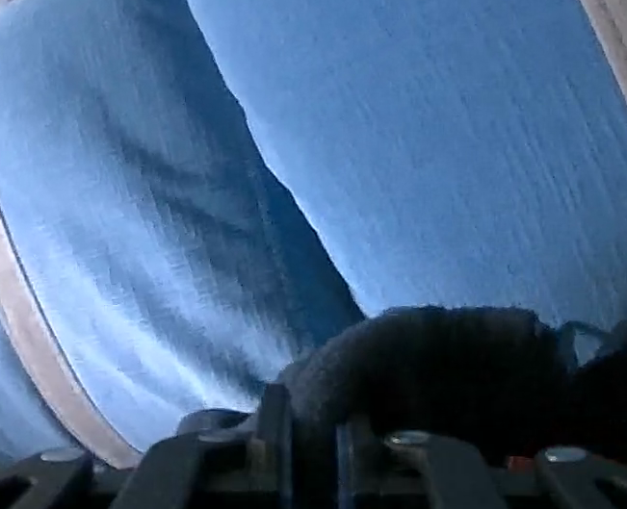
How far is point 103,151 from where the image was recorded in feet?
1.155

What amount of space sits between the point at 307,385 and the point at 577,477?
0.052 meters

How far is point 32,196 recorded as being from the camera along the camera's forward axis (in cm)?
37.9

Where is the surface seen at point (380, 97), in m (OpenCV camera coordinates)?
(0.026, -0.060, 0.268)

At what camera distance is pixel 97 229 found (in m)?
0.364

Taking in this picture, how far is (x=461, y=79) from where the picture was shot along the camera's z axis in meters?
0.247

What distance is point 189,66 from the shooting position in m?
0.335

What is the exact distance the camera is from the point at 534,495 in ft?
0.280

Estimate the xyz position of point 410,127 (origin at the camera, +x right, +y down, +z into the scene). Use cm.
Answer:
(3.7, -4.8, 26.8)

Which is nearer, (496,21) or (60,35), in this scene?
(496,21)

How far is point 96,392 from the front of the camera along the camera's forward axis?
41.0 centimetres

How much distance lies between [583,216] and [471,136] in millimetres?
51

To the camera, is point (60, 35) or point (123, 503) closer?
point (123, 503)

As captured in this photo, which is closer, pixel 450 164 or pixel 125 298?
pixel 450 164

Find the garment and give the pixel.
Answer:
(455, 362)

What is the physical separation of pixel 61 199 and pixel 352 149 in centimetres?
17.4

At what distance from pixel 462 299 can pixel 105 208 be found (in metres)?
0.186

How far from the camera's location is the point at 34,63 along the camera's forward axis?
0.365 m
